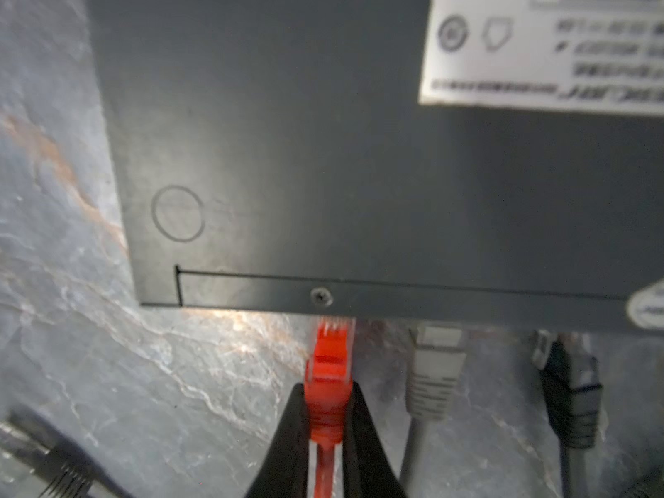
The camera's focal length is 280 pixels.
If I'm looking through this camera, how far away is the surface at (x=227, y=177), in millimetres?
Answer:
Maybe 54 millimetres.
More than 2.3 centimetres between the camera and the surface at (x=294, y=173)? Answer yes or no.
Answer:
yes
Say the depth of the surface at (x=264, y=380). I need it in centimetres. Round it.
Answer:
Depth: 10 centimetres.
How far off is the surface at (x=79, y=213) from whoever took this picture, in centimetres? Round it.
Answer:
It's about 8 centimetres away.
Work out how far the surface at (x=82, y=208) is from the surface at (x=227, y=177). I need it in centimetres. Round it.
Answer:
My estimate is 6 centimetres.
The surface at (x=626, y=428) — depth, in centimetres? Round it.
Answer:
It's roughly 10 centimetres from the lens.
